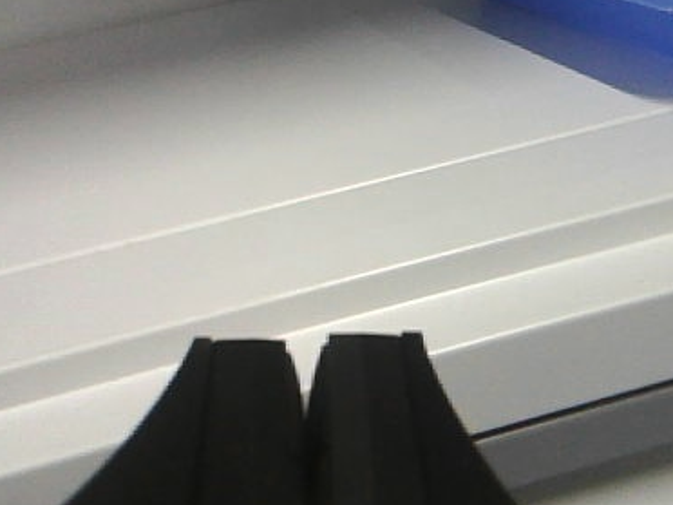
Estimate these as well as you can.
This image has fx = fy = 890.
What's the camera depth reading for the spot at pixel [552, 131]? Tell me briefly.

Somewhere near 29.1 centimetres.

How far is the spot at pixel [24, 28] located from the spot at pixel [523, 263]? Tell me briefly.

About 44.6 centimetres, straight-line.

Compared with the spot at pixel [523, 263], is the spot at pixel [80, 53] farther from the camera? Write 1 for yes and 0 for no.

1

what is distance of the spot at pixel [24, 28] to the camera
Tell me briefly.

Maybe 56.7 centimetres.

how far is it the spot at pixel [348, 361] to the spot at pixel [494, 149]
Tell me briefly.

19.2 centimetres

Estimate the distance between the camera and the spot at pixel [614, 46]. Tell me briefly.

Roughly 35.0 centimetres.

